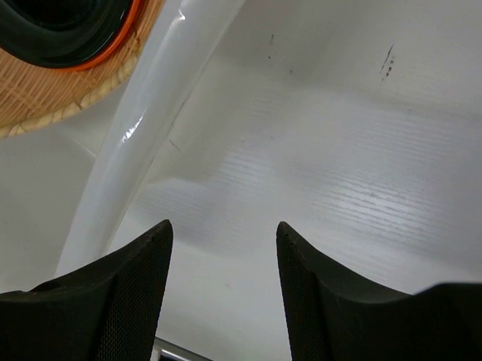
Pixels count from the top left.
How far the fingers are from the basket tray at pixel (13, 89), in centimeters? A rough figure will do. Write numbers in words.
twenty centimetres
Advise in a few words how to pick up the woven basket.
Grip its rim and keep it level.
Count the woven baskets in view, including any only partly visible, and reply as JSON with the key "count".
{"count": 1}
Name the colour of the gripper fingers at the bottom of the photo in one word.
Black
